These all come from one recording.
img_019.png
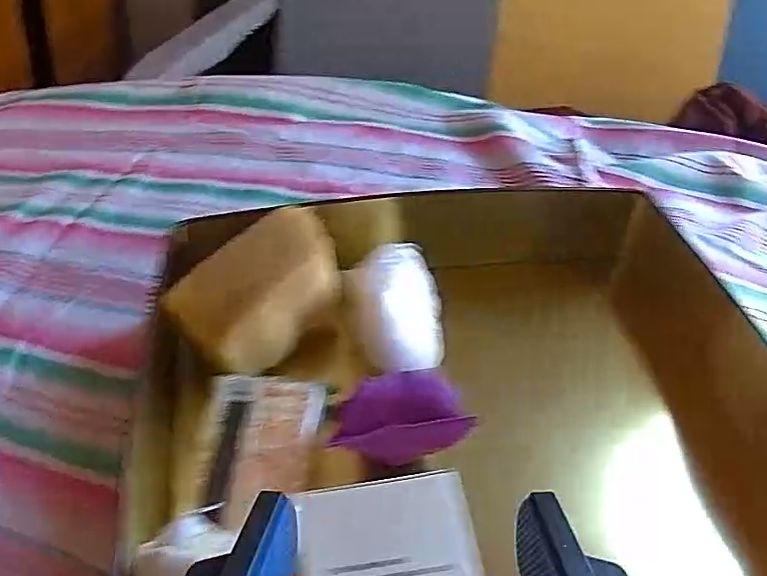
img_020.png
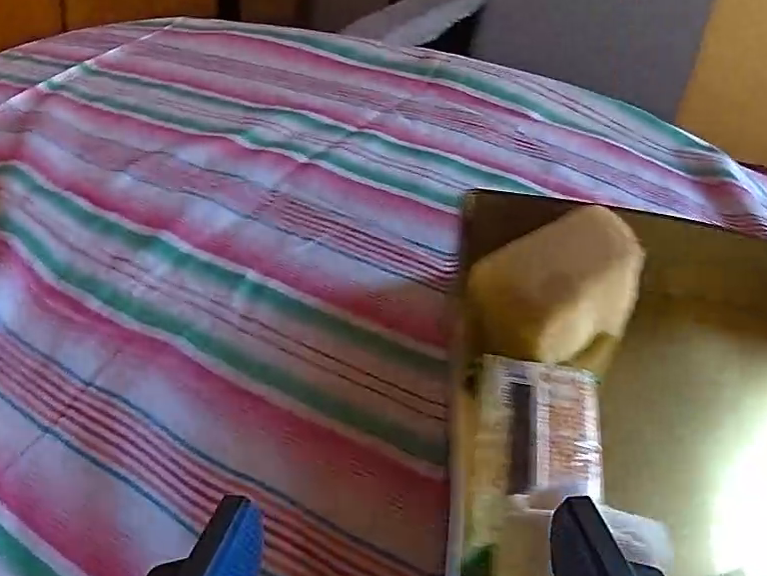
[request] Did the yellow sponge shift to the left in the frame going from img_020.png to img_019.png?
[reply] yes
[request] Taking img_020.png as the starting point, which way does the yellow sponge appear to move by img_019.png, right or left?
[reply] left
